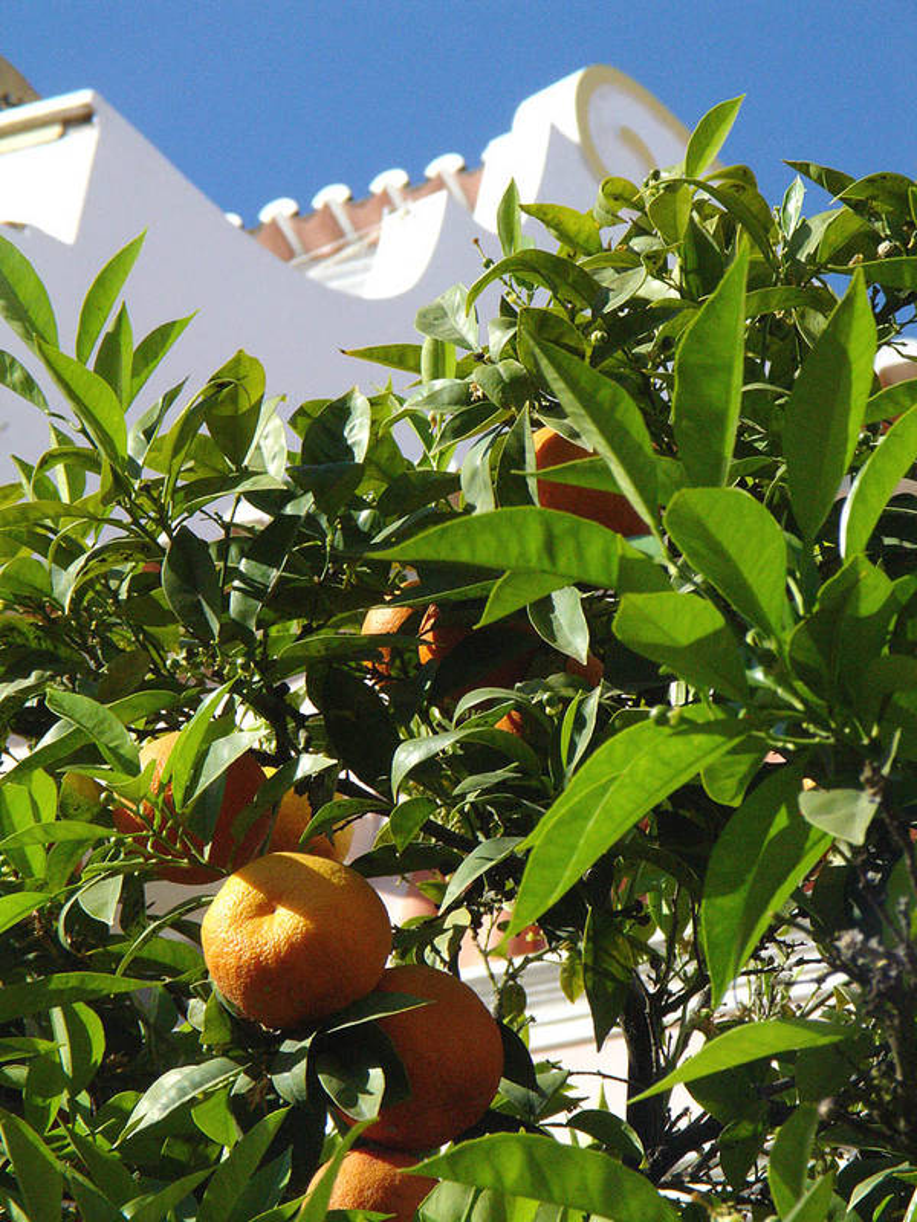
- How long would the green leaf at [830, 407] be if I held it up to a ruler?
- 8.9 centimeters.
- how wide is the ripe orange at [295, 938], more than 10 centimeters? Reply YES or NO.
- NO.
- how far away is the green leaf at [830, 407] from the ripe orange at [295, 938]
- 29.6 centimeters.
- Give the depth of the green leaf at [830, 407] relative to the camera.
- 70.5 centimeters.
